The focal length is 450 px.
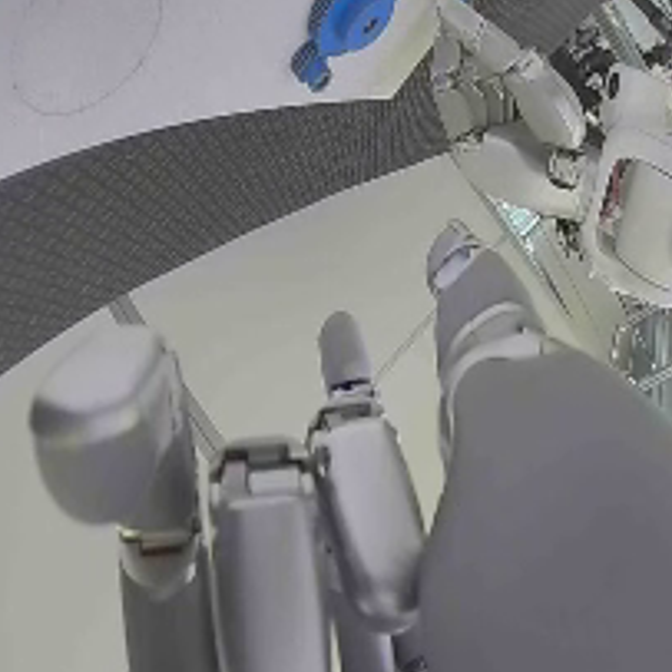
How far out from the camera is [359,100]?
401 millimetres

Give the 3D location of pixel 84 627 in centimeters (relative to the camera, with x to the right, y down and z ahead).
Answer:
(-65.6, 53.1, 96.4)

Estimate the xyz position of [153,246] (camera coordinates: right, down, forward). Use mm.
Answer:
(-144, -57, 349)

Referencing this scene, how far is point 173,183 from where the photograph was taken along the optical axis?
12.10 inches

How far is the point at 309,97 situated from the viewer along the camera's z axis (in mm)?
338

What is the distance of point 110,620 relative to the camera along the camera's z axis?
100.1 cm

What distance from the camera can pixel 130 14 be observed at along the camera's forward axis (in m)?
0.173

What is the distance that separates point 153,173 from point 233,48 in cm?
8.3

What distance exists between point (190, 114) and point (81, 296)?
138 millimetres

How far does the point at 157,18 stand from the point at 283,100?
13.9cm

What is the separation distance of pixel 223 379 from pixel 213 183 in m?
0.795

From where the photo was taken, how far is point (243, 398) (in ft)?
3.593

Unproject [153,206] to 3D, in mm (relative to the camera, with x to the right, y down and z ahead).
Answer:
(-129, -72, 309)

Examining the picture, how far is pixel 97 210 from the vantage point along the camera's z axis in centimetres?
26.3

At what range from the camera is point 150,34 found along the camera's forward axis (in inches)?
7.51

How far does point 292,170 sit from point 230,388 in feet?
2.432

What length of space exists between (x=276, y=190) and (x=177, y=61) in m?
0.224

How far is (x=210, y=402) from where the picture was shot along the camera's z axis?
1.066 m
